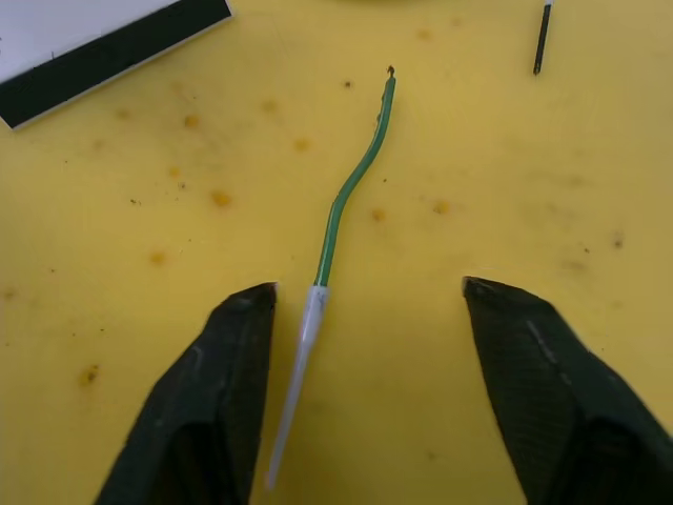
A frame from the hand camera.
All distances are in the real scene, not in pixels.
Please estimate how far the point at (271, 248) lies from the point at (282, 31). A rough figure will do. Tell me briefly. My estimate is 9 cm.
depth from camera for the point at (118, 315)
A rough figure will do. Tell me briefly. About 11 cm.
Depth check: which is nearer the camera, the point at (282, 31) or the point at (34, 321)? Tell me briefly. Pretty sure it's the point at (34, 321).
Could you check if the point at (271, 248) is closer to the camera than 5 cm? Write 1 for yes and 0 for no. 0
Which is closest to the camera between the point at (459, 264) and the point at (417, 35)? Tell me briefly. The point at (459, 264) sits closer.
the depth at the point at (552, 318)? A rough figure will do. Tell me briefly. Depth: 8 cm.
